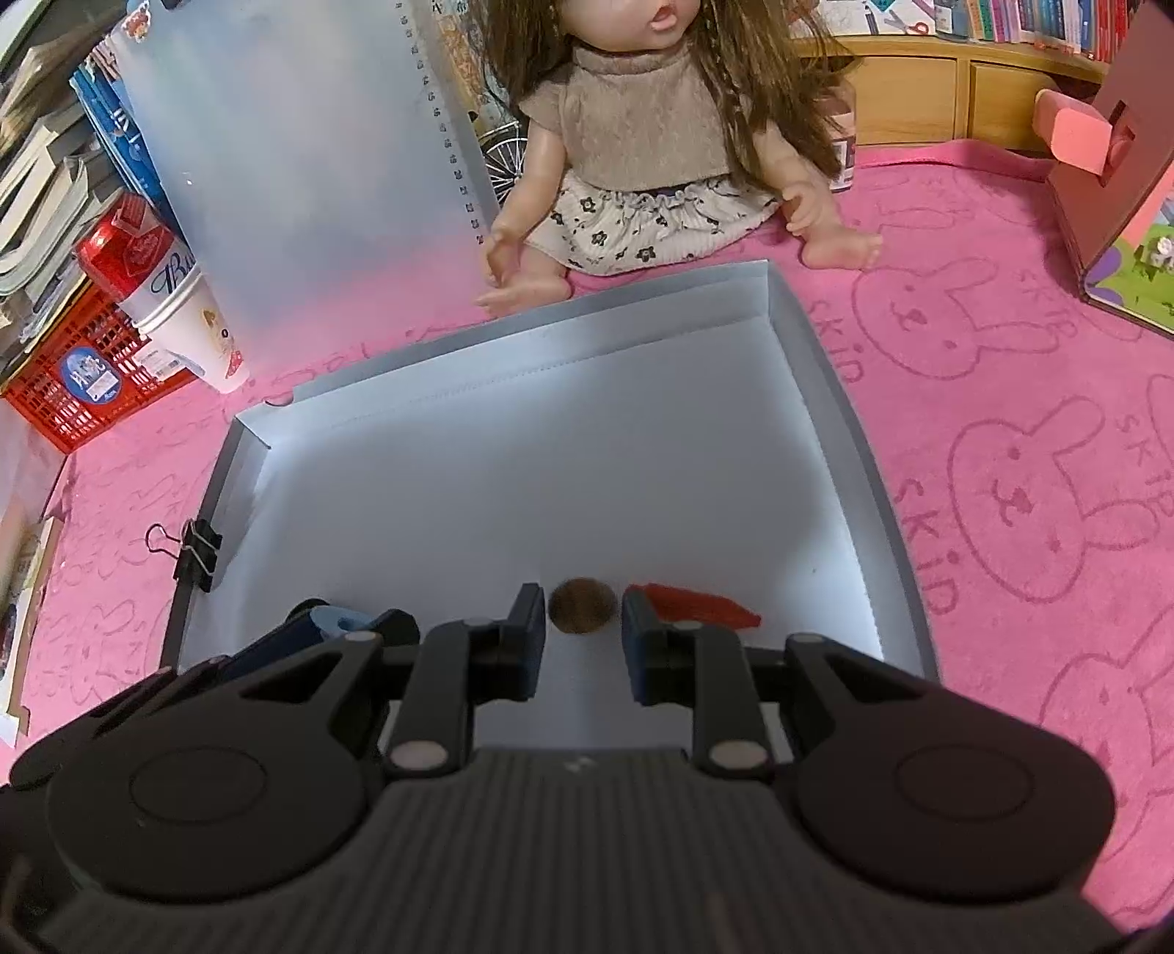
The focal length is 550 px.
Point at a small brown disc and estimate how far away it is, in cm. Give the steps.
Position in the image: (582, 604)
Edges: (582, 577), (582, 634)
Size in the image = 634 - 577 = 57 px
Real size ≈ 2.0 cm
Distance = focal length · real size / size in the image = 550 · 2.0 / 57 = 19.3 cm
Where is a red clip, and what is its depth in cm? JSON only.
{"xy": [698, 606], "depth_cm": 17.1}
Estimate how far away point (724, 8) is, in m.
0.188
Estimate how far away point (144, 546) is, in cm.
29.8
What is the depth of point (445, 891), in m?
0.036
